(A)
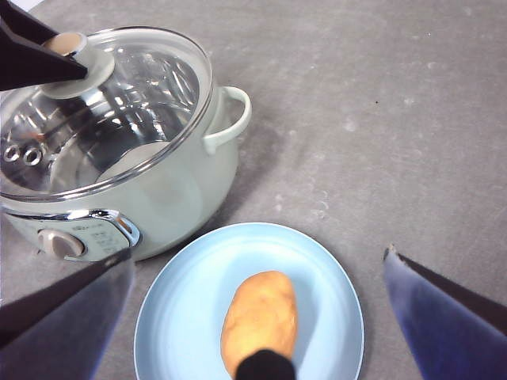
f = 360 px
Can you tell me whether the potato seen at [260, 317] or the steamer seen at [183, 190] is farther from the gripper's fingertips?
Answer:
steamer
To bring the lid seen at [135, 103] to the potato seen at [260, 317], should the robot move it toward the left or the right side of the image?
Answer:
right
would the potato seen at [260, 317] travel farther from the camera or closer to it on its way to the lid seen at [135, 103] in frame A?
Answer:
farther
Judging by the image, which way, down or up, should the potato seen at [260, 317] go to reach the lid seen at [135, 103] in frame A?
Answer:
up
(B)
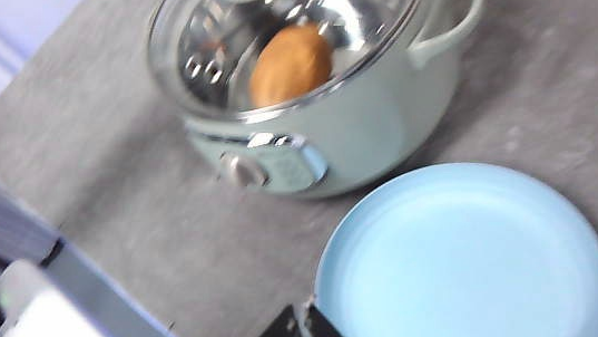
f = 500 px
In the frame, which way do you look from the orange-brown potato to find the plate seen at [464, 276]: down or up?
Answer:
down
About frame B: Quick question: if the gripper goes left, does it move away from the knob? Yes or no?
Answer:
No
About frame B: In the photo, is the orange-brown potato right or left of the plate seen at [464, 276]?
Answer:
left
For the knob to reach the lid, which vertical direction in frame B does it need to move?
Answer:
up
